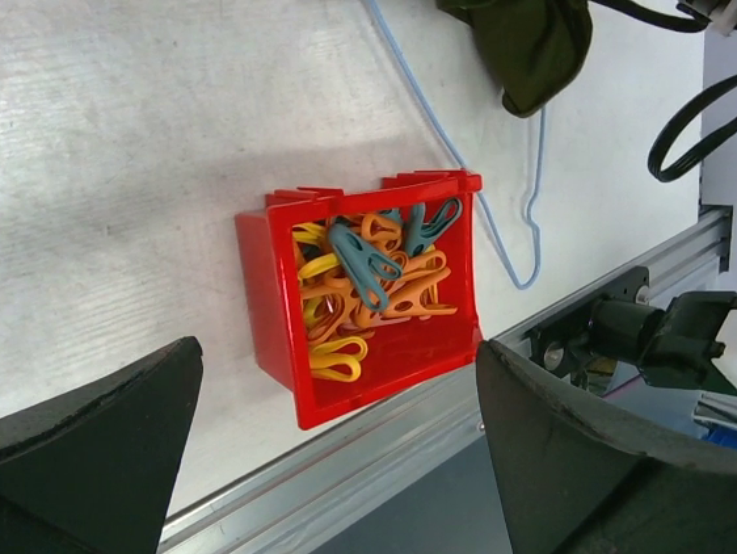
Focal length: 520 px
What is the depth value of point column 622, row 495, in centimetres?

6.7 centimetres

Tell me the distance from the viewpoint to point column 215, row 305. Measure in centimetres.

31.3 centimetres

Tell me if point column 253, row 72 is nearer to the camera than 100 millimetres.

no

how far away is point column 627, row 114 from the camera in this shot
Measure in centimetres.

52.7 centimetres

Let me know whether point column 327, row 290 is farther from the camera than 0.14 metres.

yes

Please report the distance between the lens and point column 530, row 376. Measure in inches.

4.4 inches

